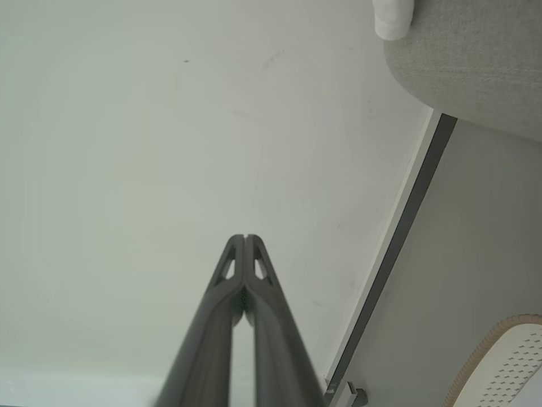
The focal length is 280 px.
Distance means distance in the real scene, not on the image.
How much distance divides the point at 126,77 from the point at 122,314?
642mm

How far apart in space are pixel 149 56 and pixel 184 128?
0.144 meters

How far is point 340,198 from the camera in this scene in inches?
27.09

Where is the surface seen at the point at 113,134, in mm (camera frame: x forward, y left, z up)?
(576, 340, 149)

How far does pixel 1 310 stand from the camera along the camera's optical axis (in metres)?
0.719

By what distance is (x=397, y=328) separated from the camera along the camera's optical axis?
774mm

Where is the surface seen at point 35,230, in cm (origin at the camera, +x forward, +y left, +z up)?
(63.8, 59.6, -6.6)

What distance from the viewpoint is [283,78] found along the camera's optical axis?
1.877 ft

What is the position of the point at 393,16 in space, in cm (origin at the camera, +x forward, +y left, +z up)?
(26.5, -11.0, 16.8)

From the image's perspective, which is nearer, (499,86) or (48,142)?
(499,86)

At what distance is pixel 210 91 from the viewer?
0.566 metres

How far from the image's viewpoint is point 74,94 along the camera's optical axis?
1.765 feet

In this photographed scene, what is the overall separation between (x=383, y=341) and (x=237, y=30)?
2.930ft

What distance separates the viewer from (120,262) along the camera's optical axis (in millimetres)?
697

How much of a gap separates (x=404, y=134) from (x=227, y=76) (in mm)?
403

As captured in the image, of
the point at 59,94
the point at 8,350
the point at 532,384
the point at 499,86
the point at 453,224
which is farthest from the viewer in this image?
the point at 8,350

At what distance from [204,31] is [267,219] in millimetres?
413

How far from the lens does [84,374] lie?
85.1 cm

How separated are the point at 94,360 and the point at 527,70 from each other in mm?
1165

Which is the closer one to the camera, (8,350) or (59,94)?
(59,94)

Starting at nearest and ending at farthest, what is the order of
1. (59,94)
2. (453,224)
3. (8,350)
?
(59,94)
(453,224)
(8,350)

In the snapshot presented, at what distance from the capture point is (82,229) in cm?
65.0

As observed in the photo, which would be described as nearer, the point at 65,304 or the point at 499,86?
the point at 499,86
